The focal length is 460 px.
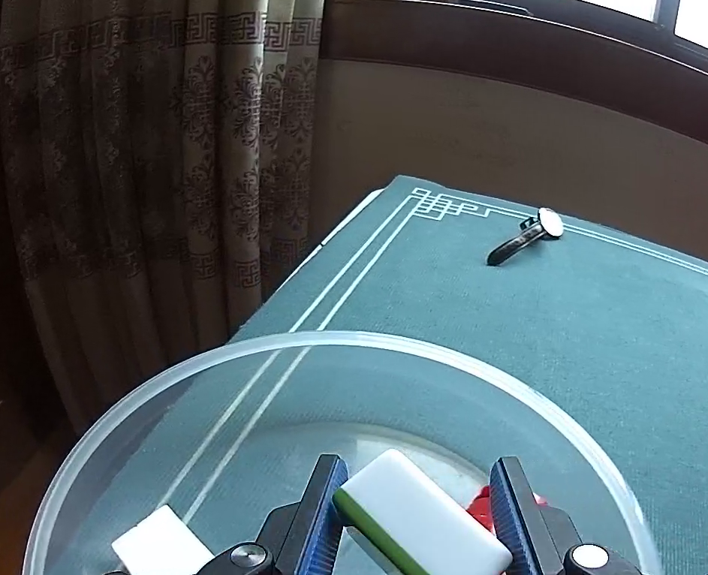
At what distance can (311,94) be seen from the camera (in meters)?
0.717

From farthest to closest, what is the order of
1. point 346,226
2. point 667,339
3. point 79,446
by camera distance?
1. point 346,226
2. point 667,339
3. point 79,446

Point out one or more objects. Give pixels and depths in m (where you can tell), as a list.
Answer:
- white block (164,548): 0.134 m
- clear plastic bowl (130,432)

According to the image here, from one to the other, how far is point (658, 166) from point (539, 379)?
1.844ft

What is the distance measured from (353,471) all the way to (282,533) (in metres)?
0.111

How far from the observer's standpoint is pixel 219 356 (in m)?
0.200

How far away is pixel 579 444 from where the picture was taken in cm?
16.2

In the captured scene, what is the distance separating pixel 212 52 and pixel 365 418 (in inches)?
24.22

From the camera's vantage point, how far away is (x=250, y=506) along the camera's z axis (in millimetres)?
170

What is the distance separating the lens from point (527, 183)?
0.683m

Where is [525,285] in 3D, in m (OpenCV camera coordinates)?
(0.127, -0.003, 0.329)

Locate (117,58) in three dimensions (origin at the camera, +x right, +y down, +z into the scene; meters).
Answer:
(-0.369, -0.357, 0.579)

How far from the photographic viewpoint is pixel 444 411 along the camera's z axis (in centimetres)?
20.5

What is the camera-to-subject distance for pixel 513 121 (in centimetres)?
65.2

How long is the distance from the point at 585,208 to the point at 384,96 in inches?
14.52

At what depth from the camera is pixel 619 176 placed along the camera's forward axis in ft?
2.042

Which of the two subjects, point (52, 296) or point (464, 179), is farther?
point (52, 296)

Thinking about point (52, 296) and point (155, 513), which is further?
point (52, 296)
